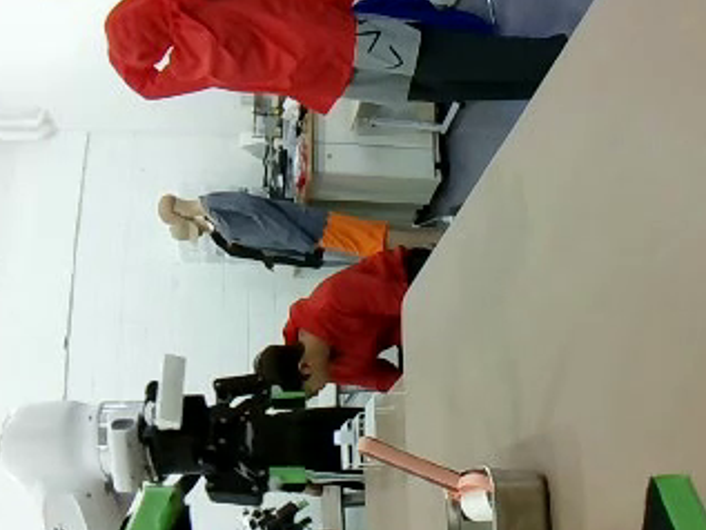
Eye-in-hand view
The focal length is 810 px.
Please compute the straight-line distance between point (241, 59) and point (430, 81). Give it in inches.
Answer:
25.4 in
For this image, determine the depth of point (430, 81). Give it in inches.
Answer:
104.7 in
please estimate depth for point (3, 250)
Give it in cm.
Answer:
490.2 cm
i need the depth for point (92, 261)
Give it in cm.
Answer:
504.5 cm
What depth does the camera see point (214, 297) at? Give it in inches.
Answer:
204.7 in
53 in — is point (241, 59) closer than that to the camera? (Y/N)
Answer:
N
